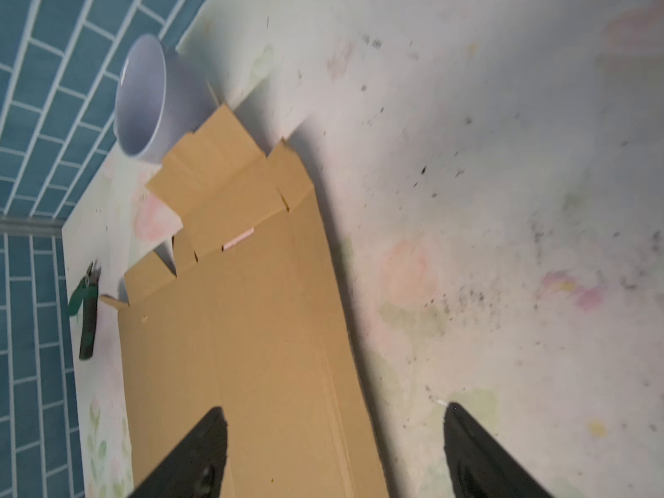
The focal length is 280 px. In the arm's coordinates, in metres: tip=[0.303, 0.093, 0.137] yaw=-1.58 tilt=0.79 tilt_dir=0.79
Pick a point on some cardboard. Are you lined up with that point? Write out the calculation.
Cardboard: pixel (233, 328)
Going straight down, the gripper lands at: (438, 341)
Error right in the image: about -0.228 m
Error up in the image: about -0.018 m (as if seen from straight overhead; perspective puts the point's pixel above the landing spot)
Image right, in the arm's axes = (cos(yaw), sin(yaw)) = (cos(-1.58), sin(-1.58)) = (-0.009, -1.000)
Image up, in the arm's axes = (-sin(yaw), cos(yaw)) = (1.000, -0.009)
Move = error right * image right + error up * image up = -0.228 * (-0.009, -1.000) + (-0.018) * (1.000, -0.009) = (-0.016, 0.228) m
Target = tip + move = (0.303, 0.093) + (-0.016, 0.228) = (0.287, 0.321) m
Distance to move = sqrt((-0.016)^2 + 0.228^2) = 0.229 m
Lined up (within 0.02 m)? 0.229 >= 0.02, so no
